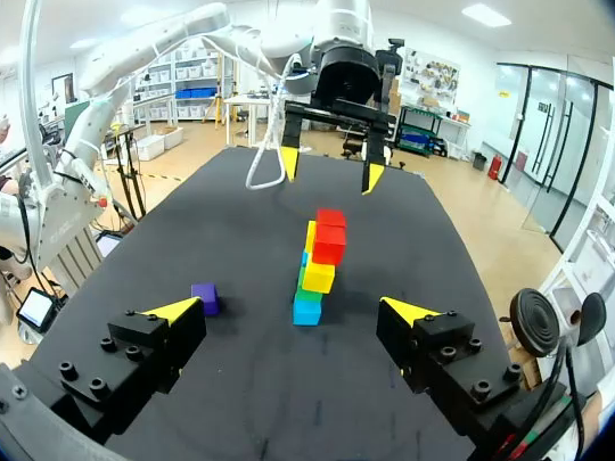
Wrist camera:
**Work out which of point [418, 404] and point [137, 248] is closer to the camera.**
point [418, 404]

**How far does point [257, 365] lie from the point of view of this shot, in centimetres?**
23.5 centimeters

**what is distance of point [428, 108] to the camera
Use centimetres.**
363.3 centimeters

